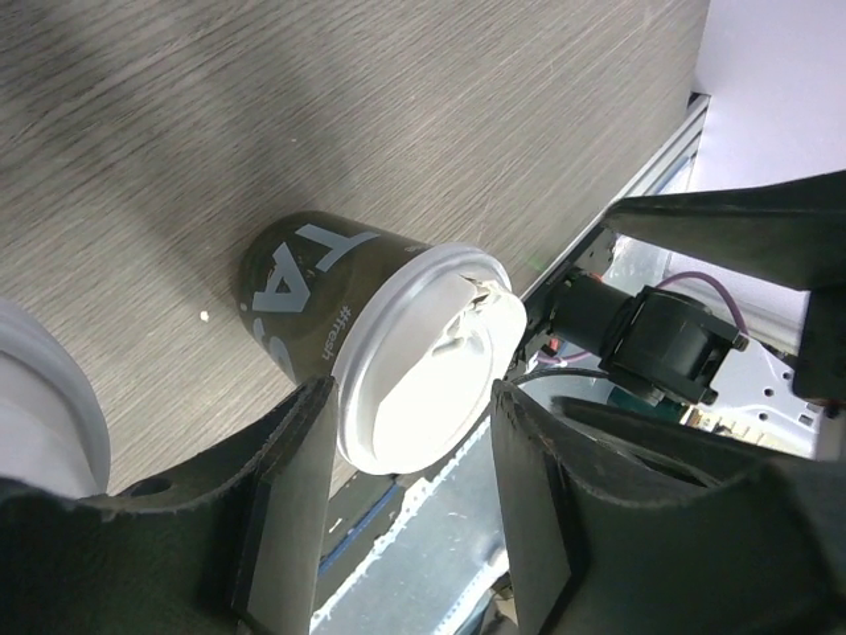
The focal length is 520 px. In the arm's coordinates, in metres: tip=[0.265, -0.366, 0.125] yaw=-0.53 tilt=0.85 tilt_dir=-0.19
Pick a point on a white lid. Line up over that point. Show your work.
White lid: pixel (415, 393)
Spot straight below the gripper: (381, 364)
Gap right in the picture ~ 0.014 m
Gap up in the picture ~ -0.022 m
Picture right, in the arm's axes = (cos(yaw), sin(yaw)) = (cos(-0.53), sin(-0.53)) = (0.863, -0.506)
Picture up, in the arm's axes = (-sin(yaw), cos(yaw)) = (0.506, 0.863)
Move = gap right * picture right + gap up * picture up = 0.014 * (0.863, -0.506) + (-0.022) * (0.506, 0.863) = (0.001, -0.026) m
New position = tip + move = (0.265, -0.366) + (0.001, -0.026) = (0.266, -0.392) m
Distance to move = sqrt(0.001**2 + (-0.026)**2) = 0.026 m
Lined up before the move (within 0.02 m)? 0.026 >= 0.02, so no
